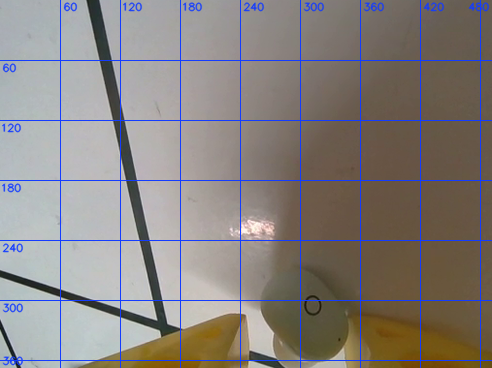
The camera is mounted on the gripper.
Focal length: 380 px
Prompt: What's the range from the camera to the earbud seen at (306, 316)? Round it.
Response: The earbud seen at (306, 316) lies at roughly 3 inches from the camera.

